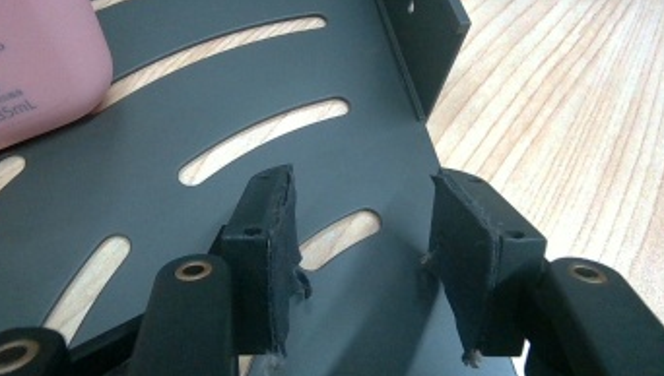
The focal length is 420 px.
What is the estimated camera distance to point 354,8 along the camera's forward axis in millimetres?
159

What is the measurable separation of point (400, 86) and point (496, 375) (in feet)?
0.300

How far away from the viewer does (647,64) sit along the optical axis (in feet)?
0.535

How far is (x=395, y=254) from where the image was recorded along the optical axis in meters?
0.111

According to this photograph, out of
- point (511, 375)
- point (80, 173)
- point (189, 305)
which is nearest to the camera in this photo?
point (189, 305)

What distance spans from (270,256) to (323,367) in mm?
39

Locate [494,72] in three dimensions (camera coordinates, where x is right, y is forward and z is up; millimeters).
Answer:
(58, 152, 42)

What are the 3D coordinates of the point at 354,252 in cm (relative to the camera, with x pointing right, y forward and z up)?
(0.6, 11.1, -1.7)

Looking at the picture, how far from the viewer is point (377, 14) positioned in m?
0.159

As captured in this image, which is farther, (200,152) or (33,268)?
(200,152)

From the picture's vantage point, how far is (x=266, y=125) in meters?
0.129

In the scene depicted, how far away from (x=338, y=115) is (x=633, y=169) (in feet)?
0.318

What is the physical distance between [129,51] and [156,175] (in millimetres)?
50

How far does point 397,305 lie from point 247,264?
0.047m

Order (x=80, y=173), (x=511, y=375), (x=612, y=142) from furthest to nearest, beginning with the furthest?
1. (x=612, y=142)
2. (x=80, y=173)
3. (x=511, y=375)

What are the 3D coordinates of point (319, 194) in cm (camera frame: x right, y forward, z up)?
(-0.4, 11.9, -0.2)

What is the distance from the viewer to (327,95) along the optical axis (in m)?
0.137

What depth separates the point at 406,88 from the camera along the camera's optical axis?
0.465 feet

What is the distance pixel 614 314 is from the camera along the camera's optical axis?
0.165 feet

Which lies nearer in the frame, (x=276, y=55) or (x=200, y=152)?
(x=200, y=152)

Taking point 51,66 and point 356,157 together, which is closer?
point 51,66

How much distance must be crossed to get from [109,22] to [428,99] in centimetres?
11.1

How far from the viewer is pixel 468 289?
7.2 centimetres
